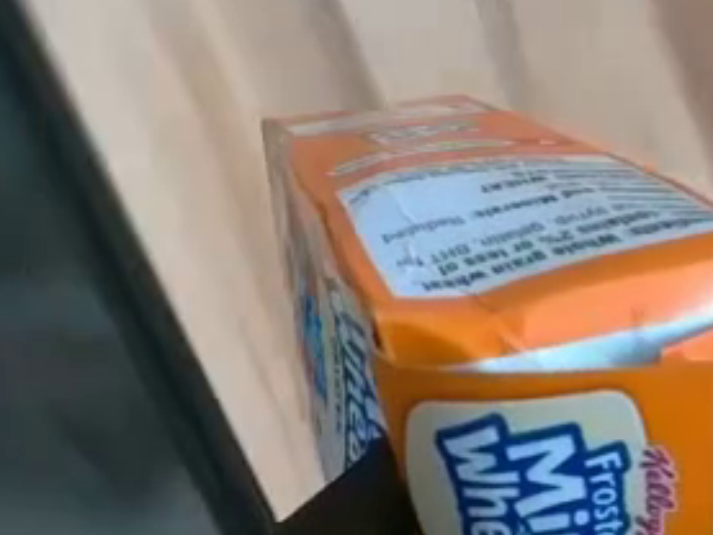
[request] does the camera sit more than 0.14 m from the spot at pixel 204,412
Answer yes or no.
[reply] Yes.
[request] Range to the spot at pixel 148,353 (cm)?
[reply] Estimated at 30.3 cm.
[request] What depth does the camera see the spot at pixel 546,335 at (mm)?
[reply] The camera is 68 mm from the spot at pixel 546,335.
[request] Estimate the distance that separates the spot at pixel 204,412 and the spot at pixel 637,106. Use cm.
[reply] Best guess: 18.1 cm.
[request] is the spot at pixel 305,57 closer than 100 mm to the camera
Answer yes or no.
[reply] No.
